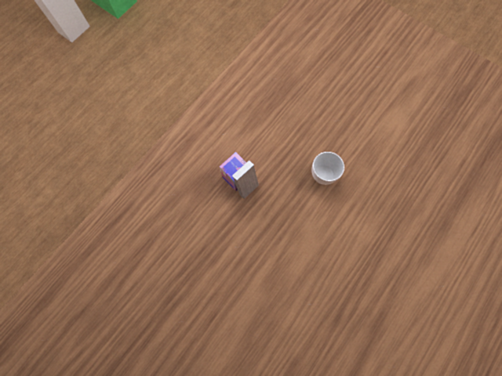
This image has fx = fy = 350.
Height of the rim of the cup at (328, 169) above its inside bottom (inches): 1.9
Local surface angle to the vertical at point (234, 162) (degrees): 90
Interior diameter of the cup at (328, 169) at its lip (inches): 2.3
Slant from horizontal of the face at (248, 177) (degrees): 80
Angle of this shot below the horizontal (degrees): 73
